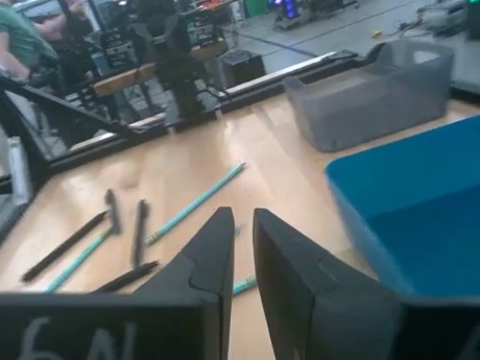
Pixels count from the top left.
Give the lateral move that would center the gripper on the blue pencil at (171, 223). I need it in centimeters.
Answer:
6.5 cm left
At what distance from the camera does the blue bin at (440, 192) appear in centimeters?
Answer:
31.1 cm
How far apart sideways are the gripper tips and the blue bin at (440, 192), and in what direction in centimeters?
Answer:
19.8 cm right
Ignoring left-right and up-down, how far ahead of the fingers along the approach axis is the blue pencil at (171, 223) in centimeters?
Answer:
27.6 cm
